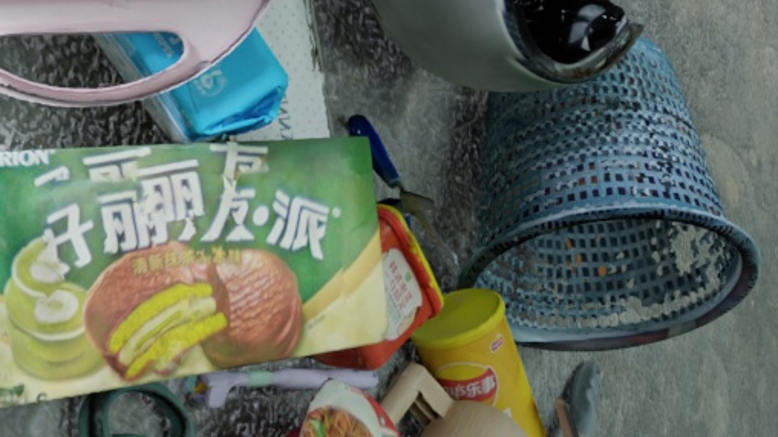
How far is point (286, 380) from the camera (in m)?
0.86
